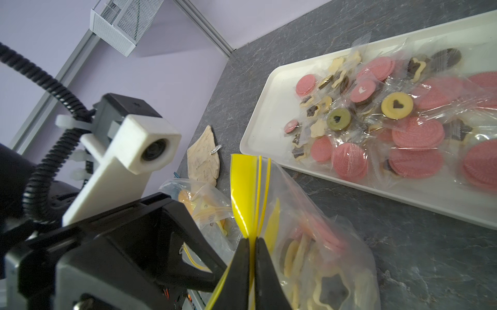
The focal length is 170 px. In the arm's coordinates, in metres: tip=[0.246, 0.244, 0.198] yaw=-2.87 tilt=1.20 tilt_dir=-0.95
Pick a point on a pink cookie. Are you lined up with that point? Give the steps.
Pink cookie: at (306, 84)
Spot straight below the gripper: (352, 266)
Offset right in the picture ≈ 0.008 m (measured parallel to the ground, though from here the point appears left of the landing spot)
Offset up in the picture ≈ 0.301 m
Picture right, in the arm's axes = (cos(yaw), sin(yaw)) = (cos(-2.87), sin(-2.87)) = (-0.963, -0.268)
Picture up, in the arm's axes = (-sin(yaw), cos(yaw)) = (0.268, -0.963)
Move = offset right × picture right + offset up × picture up = 0.008 × (-0.963, -0.268) + 0.301 × (0.268, -0.963) = (0.073, -0.292) m
New position = tip + move = (0.246, 0.244) + (0.073, -0.292) = (0.319, -0.048) m
Length of the move = √(0.073² + (-0.292)²) = 0.301 m
Lined up (within 0.02 m)? 0.301 ≥ 0.02, so no
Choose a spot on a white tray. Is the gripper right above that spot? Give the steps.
White tray: at (433, 194)
Spot straight below the gripper: (352, 266)
Offset right in the picture ≈ 0.100 m
Offset up in the picture ≈ 0.056 m
Picture right, in the arm's axes = (cos(yaw), sin(yaw)) = (cos(-2.87), sin(-2.87)) = (-0.963, -0.268)
Picture up, in the arm's axes = (-sin(yaw), cos(yaw)) = (0.268, -0.963)
Move = offset right × picture right + offset up × picture up = 0.100 × (-0.963, -0.268) + 0.056 × (0.268, -0.963) = (-0.081, -0.081) m
New position = tip + move = (0.246, 0.244) + (-0.081, -0.081) = (0.165, 0.163) m
Length of the move = √((-0.081)² + (-0.081)²) = 0.115 m
Lined up (within 0.02 m)? 0.115 ≥ 0.02, so no
